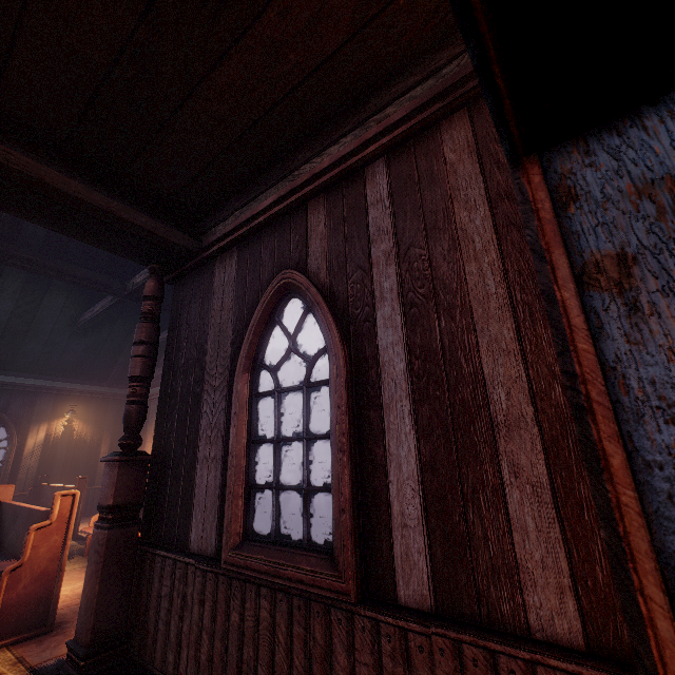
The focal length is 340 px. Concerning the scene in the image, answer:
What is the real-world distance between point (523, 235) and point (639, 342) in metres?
1.48

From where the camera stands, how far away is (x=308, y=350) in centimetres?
596

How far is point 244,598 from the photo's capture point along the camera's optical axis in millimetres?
2328

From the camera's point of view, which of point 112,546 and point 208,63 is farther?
point 112,546

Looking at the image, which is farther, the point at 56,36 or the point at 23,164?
the point at 23,164

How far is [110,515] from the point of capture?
3008 mm

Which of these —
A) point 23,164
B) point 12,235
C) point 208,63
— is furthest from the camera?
point 12,235

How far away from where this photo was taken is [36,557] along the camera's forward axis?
11.4 feet

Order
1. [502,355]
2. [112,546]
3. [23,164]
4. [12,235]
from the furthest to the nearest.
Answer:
[12,235], [112,546], [23,164], [502,355]

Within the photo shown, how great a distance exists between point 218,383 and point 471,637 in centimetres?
258

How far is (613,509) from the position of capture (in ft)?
1.63

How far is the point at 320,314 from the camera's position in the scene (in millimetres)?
2484

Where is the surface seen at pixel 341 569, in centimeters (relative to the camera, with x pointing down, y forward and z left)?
(130, 190, -2)

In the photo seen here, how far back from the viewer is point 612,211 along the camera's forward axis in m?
0.60

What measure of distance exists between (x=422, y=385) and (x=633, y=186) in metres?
1.47

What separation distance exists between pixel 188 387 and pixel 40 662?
257 centimetres

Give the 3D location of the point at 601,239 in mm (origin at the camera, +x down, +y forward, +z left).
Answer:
(-172, 596, -467)

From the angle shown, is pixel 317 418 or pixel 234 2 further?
pixel 317 418

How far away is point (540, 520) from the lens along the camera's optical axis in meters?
1.47

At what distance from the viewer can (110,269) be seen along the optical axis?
10.3 meters

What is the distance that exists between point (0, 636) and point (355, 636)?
373 centimetres

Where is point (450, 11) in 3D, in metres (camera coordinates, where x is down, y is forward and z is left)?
(-2.14, 2.22, -0.74)

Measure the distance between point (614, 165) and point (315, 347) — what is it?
561cm
